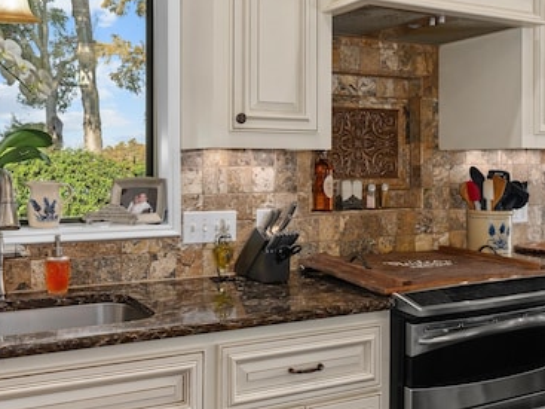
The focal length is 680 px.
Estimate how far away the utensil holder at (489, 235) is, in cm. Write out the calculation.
Edges: (466, 233), (512, 233)
Physical span ≈ 19.3 cm
Apparent span = 512 - 466 = 46 px
Depth = focal length * physical span / apparent span = 680 * 19.3 / 46 = 285.3 cm
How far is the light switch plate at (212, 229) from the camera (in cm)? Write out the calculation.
Edges: (181, 227), (236, 226)
Physical span ≈ 20.1 cm
Apparent span = sqrt((236 - 181)^2 + (227 - 226)^2) = 55 px
Depth = focal length * physical span / apparent span = 680 * 20.1 / 55 = 248.5 cm
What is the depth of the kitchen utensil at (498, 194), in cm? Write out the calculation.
Edges: (498, 173), (499, 210)
Physical span ≈ 15.3 cm
Apparent span = sqrt((499 - 498)^2 + (210 - 173)^2) = 37 px
Depth = focal length * physical span / apparent span = 680 * 15.3 / 37 = 281.2 cm
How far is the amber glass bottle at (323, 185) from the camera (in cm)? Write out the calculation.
Edges: (323, 152), (323, 211)
Physical span ≈ 23.9 cm
Apparent span = 211 - 152 = 59 px
Depth = focal length * physical span / apparent span = 680 * 23.9 / 59 = 275.5 cm
